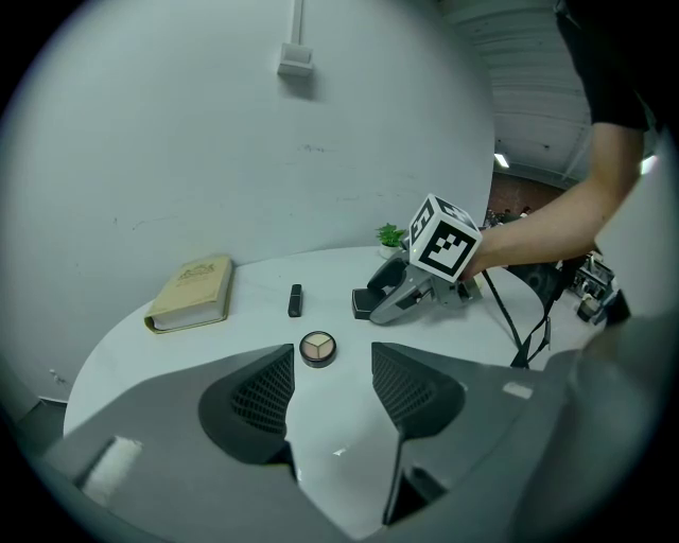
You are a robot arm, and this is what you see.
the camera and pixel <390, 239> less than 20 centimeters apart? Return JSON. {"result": false}
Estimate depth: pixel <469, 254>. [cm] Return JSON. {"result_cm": 15.0}
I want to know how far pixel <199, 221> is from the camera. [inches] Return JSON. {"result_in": 13.1}
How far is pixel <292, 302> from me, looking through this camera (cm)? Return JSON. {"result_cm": 27.2}
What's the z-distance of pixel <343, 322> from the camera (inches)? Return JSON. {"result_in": 10.3}
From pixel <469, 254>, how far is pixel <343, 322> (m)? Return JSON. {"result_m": 0.208}
